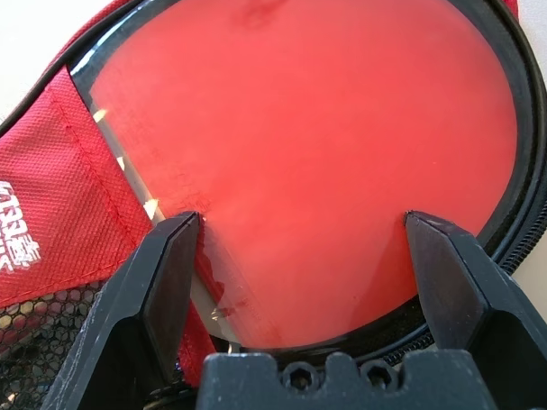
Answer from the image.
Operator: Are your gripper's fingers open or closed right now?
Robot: They are open
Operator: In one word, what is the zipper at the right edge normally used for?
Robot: Fastening
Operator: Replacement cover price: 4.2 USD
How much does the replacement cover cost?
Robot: The replacement cover costs 4.2 USD.
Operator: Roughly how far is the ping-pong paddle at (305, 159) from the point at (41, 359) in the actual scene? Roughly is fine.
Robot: 101 mm.
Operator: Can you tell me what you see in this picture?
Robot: A smooth, rounded red surface that looks like a ping-pong paddle sits behind a clear window in a red fabric case with black edging and white lettering, with two dark gripper fingers in front.
